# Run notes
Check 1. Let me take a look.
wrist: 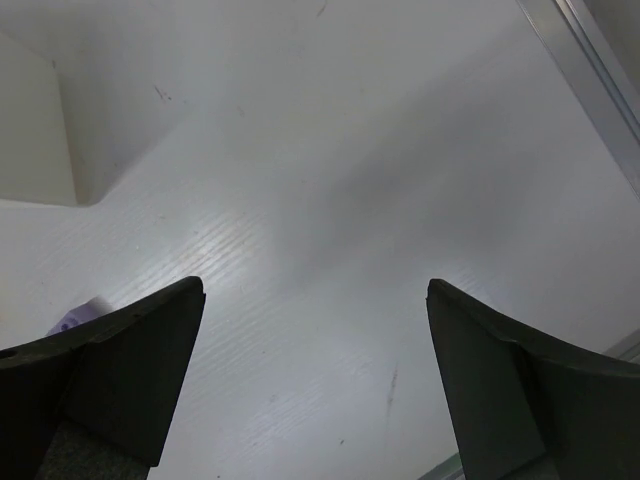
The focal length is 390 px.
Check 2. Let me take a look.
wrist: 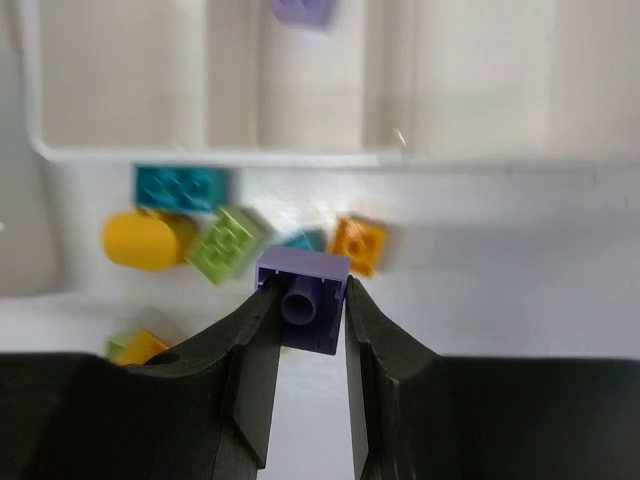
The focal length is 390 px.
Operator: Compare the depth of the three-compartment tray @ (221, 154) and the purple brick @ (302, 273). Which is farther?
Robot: the three-compartment tray
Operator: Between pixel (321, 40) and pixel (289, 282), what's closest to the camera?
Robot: pixel (289, 282)
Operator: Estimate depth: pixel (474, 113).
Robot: 24.0 cm
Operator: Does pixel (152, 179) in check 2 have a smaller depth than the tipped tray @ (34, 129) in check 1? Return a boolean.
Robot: false
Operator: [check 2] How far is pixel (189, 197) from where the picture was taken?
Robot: 27.1 cm
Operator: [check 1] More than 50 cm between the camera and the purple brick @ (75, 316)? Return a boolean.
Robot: false
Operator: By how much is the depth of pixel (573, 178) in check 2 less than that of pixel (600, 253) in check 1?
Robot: 5.5 cm
